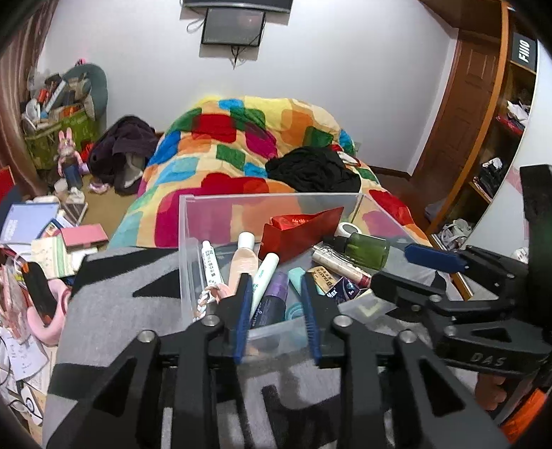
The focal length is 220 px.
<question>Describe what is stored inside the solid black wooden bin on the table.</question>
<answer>The bin on the table is actually clear plastic, not black wood, and it holds an assortment of small bottles, tubes and other items.</answer>
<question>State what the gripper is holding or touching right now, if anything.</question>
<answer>The black gripper in the foreground doesn't appear to be holding anything.</answer>
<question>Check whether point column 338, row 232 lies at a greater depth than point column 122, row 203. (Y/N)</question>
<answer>N</answer>
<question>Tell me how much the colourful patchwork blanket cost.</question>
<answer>I can't tell what the blanket cost from a photo.</answer>
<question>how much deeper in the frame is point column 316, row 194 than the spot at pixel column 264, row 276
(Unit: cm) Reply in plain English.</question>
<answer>Roughly 6.2 cm farther from the camera.</answer>
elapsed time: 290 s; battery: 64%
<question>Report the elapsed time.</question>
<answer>290 s</answer>
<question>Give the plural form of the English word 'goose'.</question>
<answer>Geese</answer>
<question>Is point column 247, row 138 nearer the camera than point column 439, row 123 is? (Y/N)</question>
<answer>Y</answer>
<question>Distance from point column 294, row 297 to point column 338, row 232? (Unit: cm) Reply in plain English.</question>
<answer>It's about 12.4 cm.</answer>
